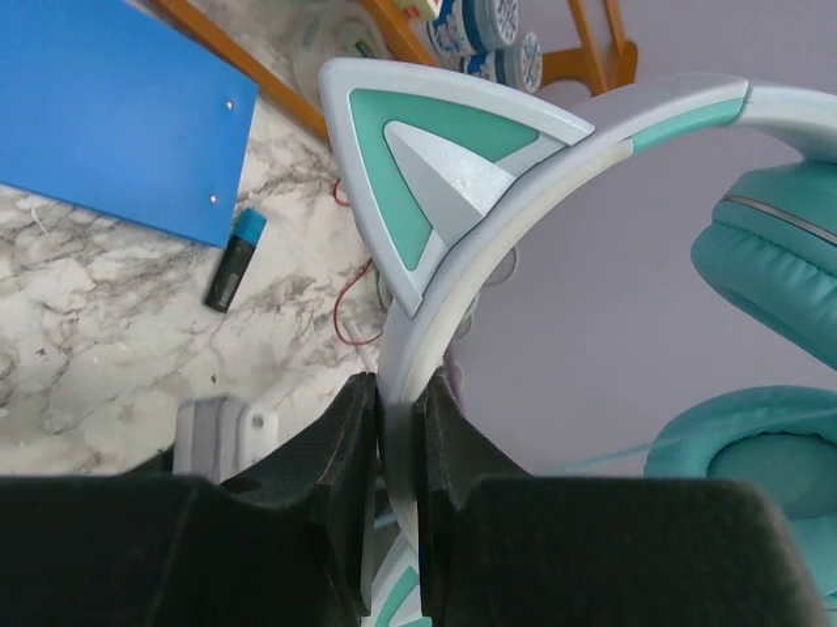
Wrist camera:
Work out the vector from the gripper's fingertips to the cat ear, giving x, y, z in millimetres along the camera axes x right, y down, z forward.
(9, -55, -43)
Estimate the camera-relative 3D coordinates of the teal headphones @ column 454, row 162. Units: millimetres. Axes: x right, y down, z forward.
(7, -33, 107)
